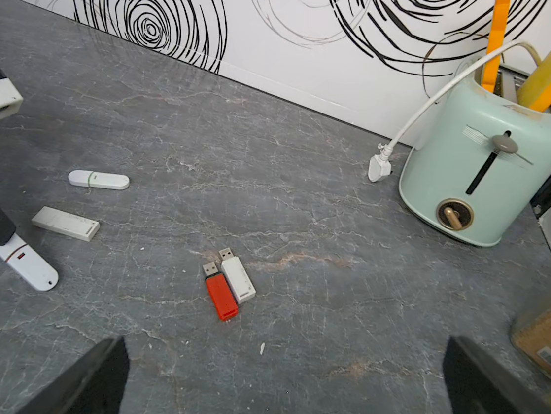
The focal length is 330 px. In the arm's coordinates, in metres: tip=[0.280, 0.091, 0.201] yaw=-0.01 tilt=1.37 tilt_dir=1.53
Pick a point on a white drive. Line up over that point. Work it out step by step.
White drive: pixel (238, 277)
Spot straight below the gripper: below the image
Offset right in the image ≈ -0.016 m
Offset up in the image ≈ 0.143 m
Image right, in the arm's axes = (cos(yaw), sin(yaw)) = (cos(-0.01), sin(-0.01)) = (1.000, -0.010)
Image up, in the arm's axes = (-sin(yaw), cos(yaw)) = (0.010, 1.000)
Move = offset right × image right + offset up × image up = -0.016 × (1.000, -0.010) + 0.143 × (0.010, 1.000) = (-0.015, 0.143) m
Goal = tip + move = (0.280, 0.091) + (-0.015, 0.143) = (0.265, 0.234) m
Length of the move = √((-0.015)² + 0.143²) = 0.144 m
Already lined up (within 0.02 m)? 0.144 ≥ 0.02, so no
